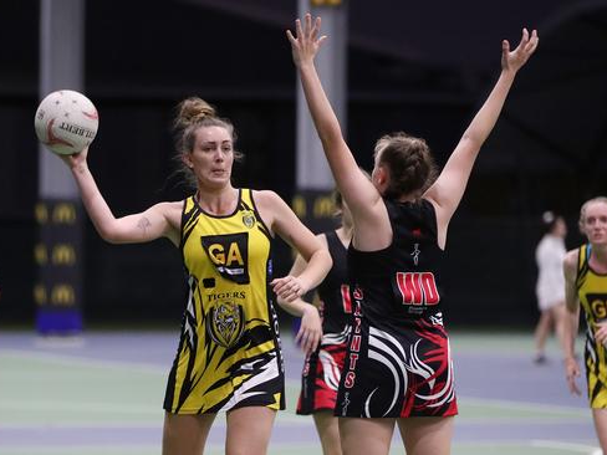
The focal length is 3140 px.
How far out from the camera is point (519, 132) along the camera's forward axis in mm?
65619

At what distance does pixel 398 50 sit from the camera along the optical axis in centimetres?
6634

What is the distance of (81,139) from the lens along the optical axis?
1326 centimetres

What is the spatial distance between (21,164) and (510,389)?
34.3 metres

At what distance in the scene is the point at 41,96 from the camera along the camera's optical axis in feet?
179

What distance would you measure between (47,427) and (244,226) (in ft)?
48.2

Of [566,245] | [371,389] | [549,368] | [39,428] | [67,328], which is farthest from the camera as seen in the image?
[566,245]

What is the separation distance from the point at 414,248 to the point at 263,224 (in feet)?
4.98

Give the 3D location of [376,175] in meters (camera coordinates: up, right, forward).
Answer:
(0.21, 0.30, 12.93)

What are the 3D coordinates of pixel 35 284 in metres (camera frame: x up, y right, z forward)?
(-1.25, -5.92, 69.31)

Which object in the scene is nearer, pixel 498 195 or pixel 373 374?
pixel 373 374

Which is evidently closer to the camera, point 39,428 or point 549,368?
point 39,428

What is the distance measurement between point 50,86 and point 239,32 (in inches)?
735

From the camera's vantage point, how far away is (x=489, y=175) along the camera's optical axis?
67238 mm

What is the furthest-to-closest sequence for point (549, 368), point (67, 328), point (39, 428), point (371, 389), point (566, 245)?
1. point (566, 245)
2. point (67, 328)
3. point (549, 368)
4. point (39, 428)
5. point (371, 389)

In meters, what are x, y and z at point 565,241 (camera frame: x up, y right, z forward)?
(-0.28, 5.11, 61.41)

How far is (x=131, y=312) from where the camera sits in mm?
69898

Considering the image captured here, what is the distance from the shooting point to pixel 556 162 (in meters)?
66.6

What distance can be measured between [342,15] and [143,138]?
2341 centimetres

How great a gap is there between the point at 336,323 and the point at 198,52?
51.0 m

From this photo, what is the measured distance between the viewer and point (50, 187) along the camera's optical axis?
51.3 metres

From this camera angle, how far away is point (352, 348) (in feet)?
42.4

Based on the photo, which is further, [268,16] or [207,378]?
[268,16]
